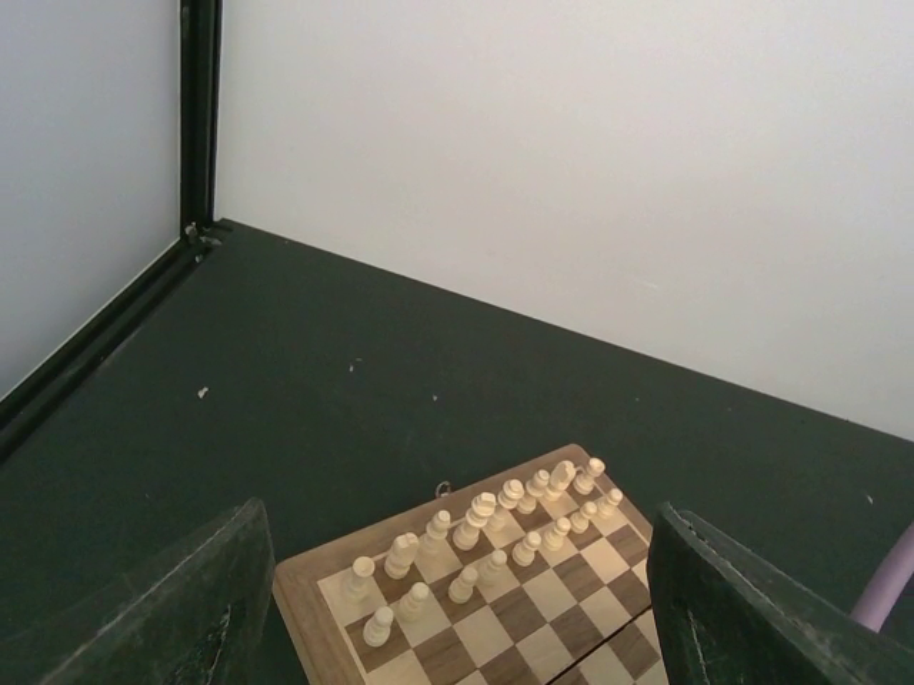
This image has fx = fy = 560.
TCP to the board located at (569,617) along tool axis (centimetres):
19.3
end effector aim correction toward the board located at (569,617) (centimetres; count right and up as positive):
(7.2, -26.1)
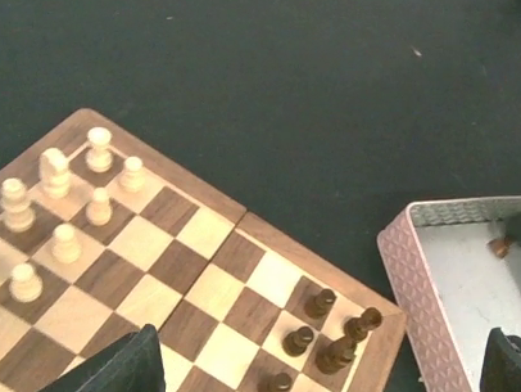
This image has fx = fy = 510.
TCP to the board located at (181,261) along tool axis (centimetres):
20.3
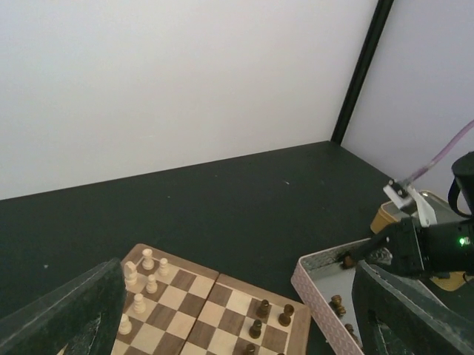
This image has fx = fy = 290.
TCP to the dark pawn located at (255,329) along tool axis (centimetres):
17.3
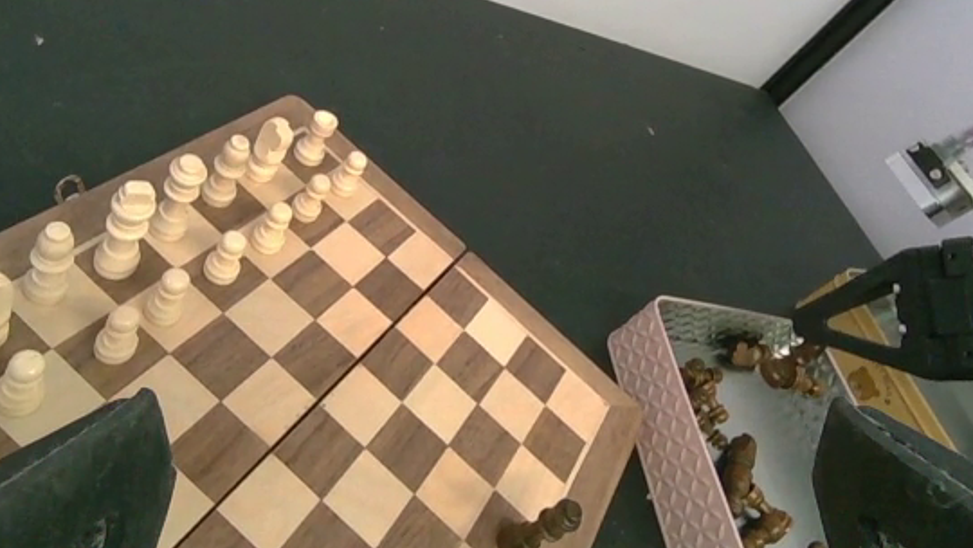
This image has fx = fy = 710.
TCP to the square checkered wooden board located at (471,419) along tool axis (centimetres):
19.6
